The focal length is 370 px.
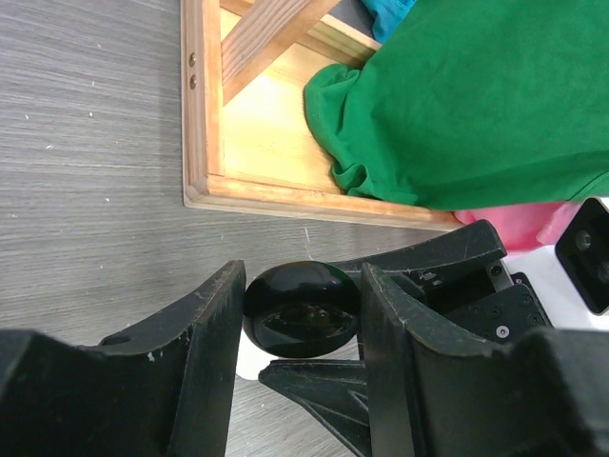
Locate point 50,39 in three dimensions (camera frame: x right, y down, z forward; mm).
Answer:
(-196, -147, 285)

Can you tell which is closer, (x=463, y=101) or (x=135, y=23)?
(x=135, y=23)

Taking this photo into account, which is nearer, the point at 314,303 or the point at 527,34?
the point at 314,303

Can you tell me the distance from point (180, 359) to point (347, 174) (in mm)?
385

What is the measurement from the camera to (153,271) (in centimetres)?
30.5

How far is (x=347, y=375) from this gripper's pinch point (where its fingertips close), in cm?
4.6

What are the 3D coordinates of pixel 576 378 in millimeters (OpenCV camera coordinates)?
(25, 14, 34)

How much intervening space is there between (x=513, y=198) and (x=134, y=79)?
392 mm

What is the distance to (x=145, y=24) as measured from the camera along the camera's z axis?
337 mm

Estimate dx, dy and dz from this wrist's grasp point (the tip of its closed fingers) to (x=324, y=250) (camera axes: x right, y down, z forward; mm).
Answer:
(26, 7, 283)

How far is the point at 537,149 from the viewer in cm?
35.7

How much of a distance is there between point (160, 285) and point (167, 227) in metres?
0.049

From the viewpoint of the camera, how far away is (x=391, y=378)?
8.7 cm

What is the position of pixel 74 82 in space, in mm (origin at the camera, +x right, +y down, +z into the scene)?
(-181, -116, 291)

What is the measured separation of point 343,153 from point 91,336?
311 millimetres

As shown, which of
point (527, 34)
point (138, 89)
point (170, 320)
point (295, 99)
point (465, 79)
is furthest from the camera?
point (295, 99)

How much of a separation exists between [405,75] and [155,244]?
34.3 centimetres

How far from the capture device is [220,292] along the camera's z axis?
0.110 meters

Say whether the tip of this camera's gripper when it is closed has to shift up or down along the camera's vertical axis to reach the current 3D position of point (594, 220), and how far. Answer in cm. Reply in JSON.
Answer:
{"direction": "up", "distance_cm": 2.1}

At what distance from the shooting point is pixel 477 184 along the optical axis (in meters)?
0.428

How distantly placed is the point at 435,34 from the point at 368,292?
396 mm

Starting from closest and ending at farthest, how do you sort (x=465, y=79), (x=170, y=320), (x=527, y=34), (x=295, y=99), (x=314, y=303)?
(x=170, y=320) < (x=314, y=303) < (x=527, y=34) < (x=465, y=79) < (x=295, y=99)

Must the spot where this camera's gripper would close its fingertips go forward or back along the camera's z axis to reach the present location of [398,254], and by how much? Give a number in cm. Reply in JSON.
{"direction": "forward", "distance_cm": 4.7}

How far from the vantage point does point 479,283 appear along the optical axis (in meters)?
0.203

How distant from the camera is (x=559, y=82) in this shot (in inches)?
13.04

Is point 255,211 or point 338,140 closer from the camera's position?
point 255,211

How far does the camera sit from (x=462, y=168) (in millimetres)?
428
